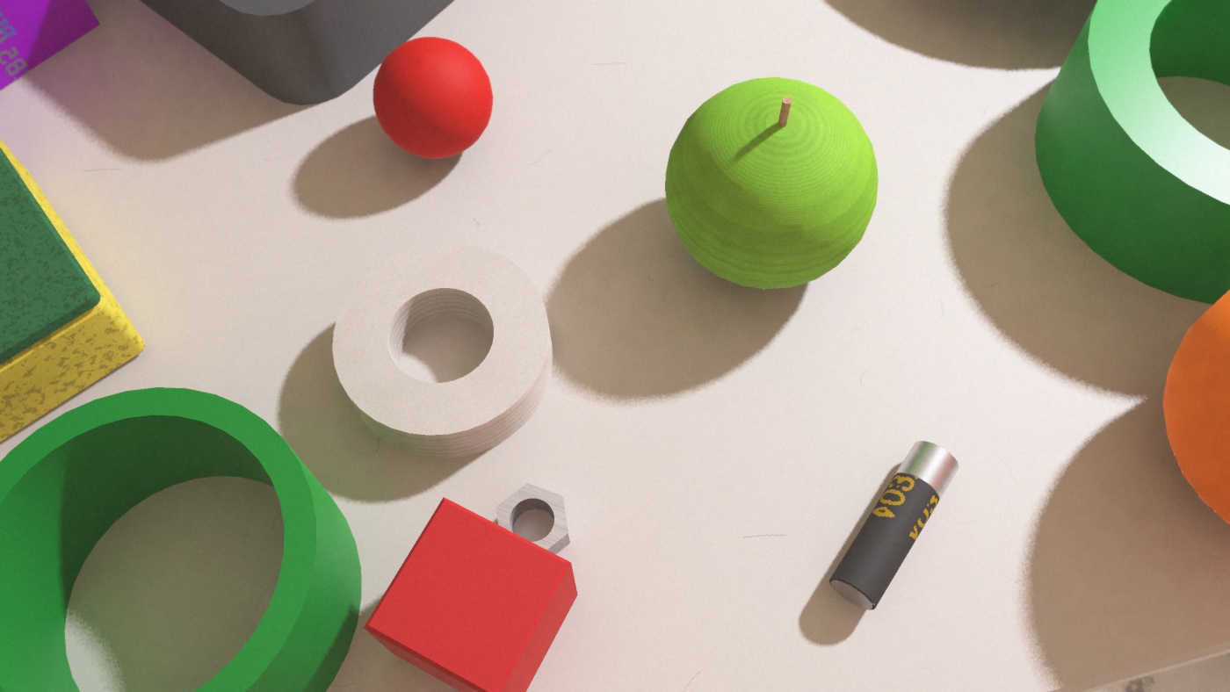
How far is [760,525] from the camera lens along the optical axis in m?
0.31

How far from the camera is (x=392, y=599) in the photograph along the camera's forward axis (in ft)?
0.86

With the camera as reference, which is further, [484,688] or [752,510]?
[752,510]

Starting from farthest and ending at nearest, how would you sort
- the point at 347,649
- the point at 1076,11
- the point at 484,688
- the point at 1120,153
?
the point at 1076,11, the point at 1120,153, the point at 347,649, the point at 484,688

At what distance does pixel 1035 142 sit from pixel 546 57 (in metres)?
0.18

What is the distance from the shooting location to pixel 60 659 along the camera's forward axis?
0.947ft

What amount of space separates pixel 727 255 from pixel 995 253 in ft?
0.33

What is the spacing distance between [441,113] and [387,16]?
0.204 ft

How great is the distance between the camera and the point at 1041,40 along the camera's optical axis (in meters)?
0.39

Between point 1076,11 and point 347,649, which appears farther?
point 1076,11

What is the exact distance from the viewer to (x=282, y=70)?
1.188 ft

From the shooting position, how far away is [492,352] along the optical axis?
31.2 cm

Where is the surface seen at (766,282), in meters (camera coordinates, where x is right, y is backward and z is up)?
(0.045, -0.314, 0.019)

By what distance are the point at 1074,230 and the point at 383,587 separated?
248 mm

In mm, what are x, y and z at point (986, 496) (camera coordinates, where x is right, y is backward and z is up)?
(109, -310, -44)

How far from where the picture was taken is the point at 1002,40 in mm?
387

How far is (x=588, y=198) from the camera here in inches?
14.12
